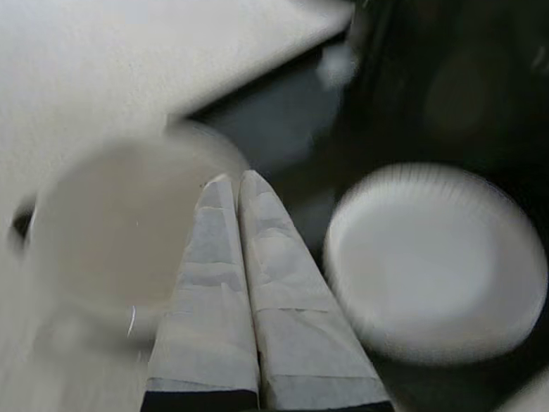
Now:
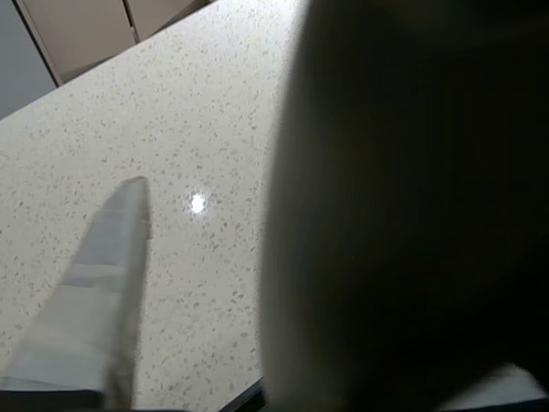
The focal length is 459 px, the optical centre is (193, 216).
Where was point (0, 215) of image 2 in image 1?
[54, 19]
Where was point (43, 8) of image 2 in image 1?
out of view
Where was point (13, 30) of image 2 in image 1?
out of view
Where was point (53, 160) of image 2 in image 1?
out of view
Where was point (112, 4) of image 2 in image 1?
out of view
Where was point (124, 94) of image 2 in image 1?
out of view
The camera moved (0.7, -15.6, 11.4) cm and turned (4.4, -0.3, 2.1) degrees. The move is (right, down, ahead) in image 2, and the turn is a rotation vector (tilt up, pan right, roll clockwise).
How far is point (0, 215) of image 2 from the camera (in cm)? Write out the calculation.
Match in image 1: (54, 19)
Lens distortion: small
With the camera's turn undone = (54, 19) rotated by (-4.4, 0.3, -2.1) degrees = (54, 65)
Parallax in y = 65 - 215 = -150 px
Pixels from centre = 65 - 216 = -151 px
Depth = (focal length * move down - pixels from centre * move ahead) / parallax = (459 * (-15.6) - (-151) * 11.4) / (-150) = (-7160.4 - (-1721.4)) / (-150) = -5439 / (-150) = 36.3 cm
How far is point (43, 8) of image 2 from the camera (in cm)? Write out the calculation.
Match in image 1: out of view, so can't triangulate
Depth by eye: about 145.0 cm
